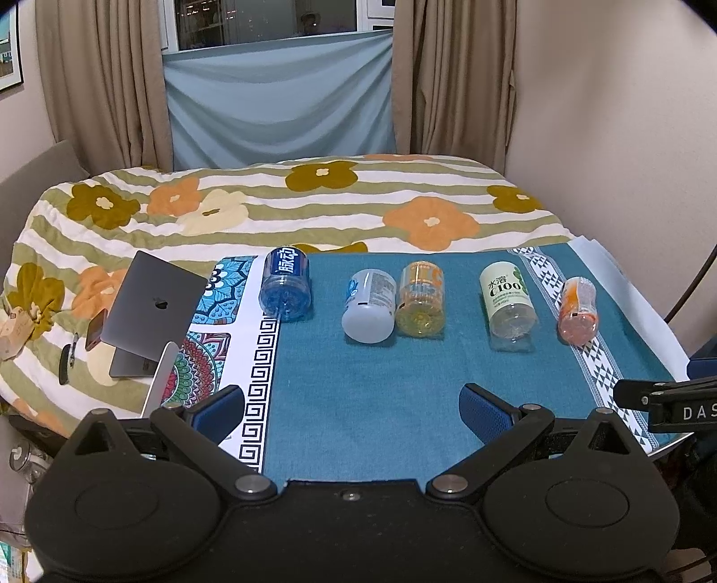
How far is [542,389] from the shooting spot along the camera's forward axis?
13.52 inches

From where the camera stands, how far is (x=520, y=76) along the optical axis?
107.6 centimetres

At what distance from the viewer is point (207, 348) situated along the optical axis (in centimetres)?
39.8

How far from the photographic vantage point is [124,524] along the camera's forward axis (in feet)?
0.13

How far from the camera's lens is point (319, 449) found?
0.31m

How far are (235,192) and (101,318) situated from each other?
0.63m

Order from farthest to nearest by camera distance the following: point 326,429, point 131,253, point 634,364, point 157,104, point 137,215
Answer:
1. point 157,104
2. point 137,215
3. point 131,253
4. point 634,364
5. point 326,429

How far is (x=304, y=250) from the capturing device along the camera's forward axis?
858mm

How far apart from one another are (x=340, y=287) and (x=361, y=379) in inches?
6.25

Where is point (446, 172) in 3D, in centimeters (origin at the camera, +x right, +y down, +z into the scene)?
(36.4, -54.7, 119.9)

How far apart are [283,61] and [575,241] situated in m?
1.42

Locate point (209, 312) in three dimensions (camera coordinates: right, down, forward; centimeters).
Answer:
(-20.4, 0.1, 44.2)

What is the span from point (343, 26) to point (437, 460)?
66.40 inches

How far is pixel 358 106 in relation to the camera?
1.41m

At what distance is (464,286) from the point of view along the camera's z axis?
1.550ft

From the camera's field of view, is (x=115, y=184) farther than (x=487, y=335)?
Yes

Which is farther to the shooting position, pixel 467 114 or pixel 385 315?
pixel 467 114

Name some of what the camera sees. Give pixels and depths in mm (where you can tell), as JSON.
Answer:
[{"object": "flowered bedspread", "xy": [314, 202], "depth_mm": 1026}, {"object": "grey laptop", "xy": [150, 314], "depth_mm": 612}, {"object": "wall", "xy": [628, 135]}, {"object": "teal cloth", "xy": [359, 395], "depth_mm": 352}]
